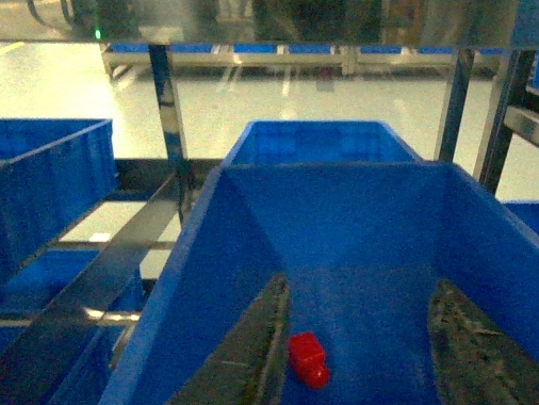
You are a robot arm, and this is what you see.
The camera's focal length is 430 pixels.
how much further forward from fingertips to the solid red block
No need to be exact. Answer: Roughly 9 inches
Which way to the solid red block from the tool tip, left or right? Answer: Left
